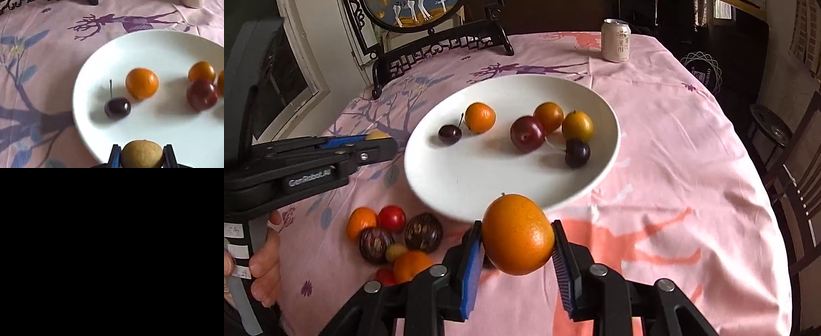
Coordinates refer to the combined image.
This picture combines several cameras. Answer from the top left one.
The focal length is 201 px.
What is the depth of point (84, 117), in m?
0.21
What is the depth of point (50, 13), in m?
0.41
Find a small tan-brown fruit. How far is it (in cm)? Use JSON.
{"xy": [142, 158], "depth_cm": 11.0}
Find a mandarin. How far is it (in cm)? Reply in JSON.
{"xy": [142, 82], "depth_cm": 23.2}
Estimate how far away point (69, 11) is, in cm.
41.6
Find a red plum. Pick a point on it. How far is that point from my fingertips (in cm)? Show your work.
Where the fingertips would meet: pixel (140, 151), depth ≈ 13.1 cm
Red plum: pixel (201, 94), depth ≈ 22.9 cm
Ahead = object depth - fingertip depth = 22.9 - 13.1 = 9.8 cm
Right of the fingertips ≈ 7.2 cm
Down from the fingertips ≈ -3.9 cm
Distance = √(ahead² + right² + down²) = √(9.8² + 7.2² + (-3.9)²) = 12.8 cm
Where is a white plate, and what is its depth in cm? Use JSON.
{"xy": [206, 152], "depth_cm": 21.6}
